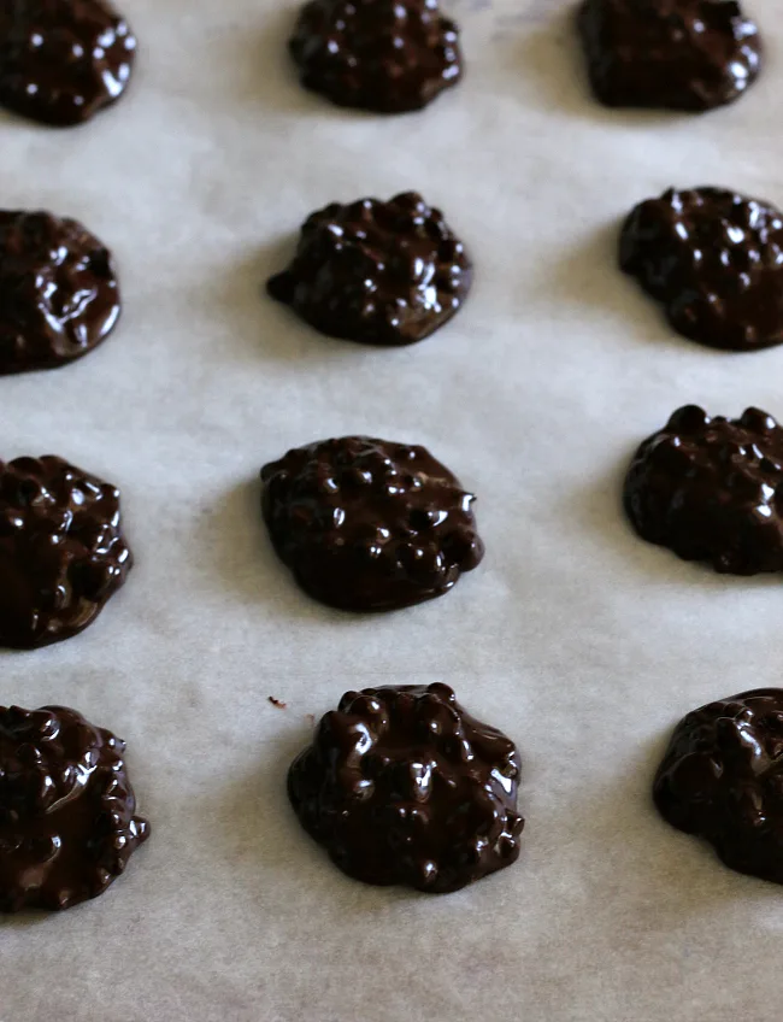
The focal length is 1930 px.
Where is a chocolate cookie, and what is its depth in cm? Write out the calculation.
Location: (408, 788)
Edge pixels: (305, 750), (519, 834)
Span in pixels = sqrt((519 - 305)^2 + (834 - 750)^2) = 230 px
Physical span ≈ 4.6 cm
Distance from the camera = focal length * physical span / span in pixels = 1930 * 4.6 / 230 = 38.6 cm
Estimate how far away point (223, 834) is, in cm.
38.8
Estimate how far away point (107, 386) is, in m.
0.452
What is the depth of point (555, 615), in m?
0.422
